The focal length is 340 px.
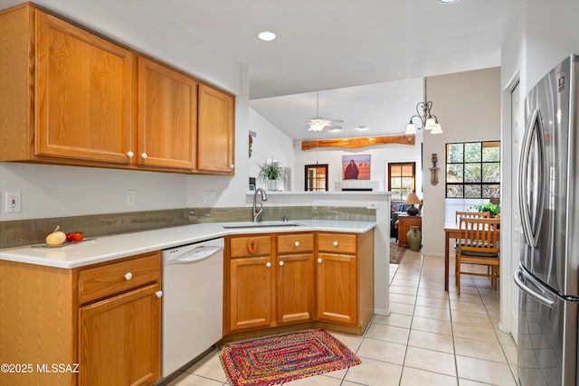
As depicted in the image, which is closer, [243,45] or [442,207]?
[243,45]

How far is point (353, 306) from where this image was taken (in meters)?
2.73

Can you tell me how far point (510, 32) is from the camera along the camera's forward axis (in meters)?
2.68

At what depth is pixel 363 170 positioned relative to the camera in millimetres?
10344

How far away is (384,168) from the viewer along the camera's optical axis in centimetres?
1003

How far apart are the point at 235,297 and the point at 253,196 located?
1.11m

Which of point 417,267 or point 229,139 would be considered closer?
point 229,139

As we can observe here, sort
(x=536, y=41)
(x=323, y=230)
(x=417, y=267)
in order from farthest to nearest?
(x=417, y=267), (x=323, y=230), (x=536, y=41)

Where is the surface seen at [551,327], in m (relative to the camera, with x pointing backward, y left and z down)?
(-1.51, -1.17, 0.60)

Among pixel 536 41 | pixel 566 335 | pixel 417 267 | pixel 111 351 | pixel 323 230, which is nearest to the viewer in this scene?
pixel 566 335

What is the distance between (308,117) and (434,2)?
6.85 meters

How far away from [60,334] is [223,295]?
1149 mm

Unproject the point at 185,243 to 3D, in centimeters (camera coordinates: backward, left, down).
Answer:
(-216, 67, 32)

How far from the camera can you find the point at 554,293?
1.47 m

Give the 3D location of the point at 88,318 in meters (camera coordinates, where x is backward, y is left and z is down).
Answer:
(-1.58, 0.94, 0.59)

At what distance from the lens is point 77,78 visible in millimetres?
1862

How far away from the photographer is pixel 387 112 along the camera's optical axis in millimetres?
8344

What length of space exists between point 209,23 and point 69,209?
66.2 inches

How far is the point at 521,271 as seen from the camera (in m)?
1.86

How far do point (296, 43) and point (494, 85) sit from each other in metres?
4.42

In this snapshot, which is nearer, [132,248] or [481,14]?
[132,248]

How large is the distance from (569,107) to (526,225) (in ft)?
2.08

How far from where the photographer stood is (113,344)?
5.61ft
